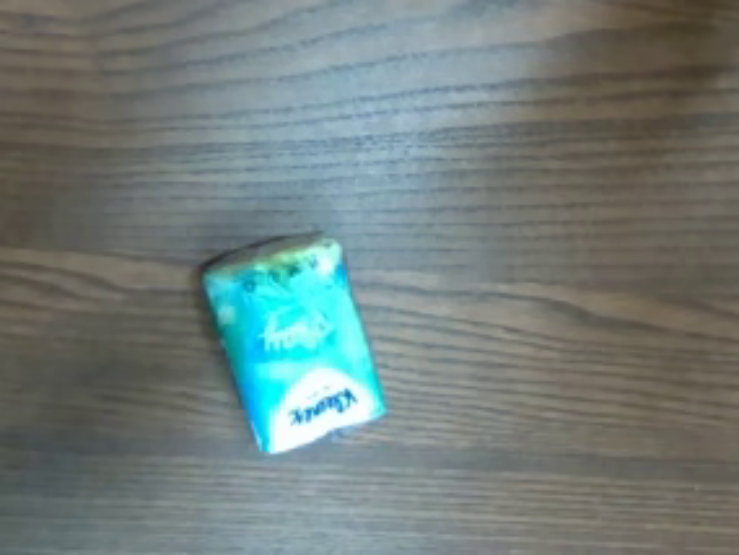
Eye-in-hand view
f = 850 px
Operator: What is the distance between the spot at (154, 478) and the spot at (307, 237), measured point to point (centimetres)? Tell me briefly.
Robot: Roughly 11.5 cm in a straight line.
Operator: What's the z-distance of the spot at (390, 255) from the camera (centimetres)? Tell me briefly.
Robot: Roughly 34.6 cm.
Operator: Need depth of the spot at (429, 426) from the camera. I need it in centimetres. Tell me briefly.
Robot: About 35.9 cm from the camera.
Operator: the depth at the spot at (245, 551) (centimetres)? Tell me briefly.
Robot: Around 35.1 cm.
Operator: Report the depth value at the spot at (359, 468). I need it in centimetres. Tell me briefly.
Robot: The camera is 35.5 cm from the spot at (359, 468).
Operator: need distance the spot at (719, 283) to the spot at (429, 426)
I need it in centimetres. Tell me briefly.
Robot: approx 14.5 cm
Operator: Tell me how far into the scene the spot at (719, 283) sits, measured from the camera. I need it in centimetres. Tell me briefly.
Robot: 37.7 cm from the camera.
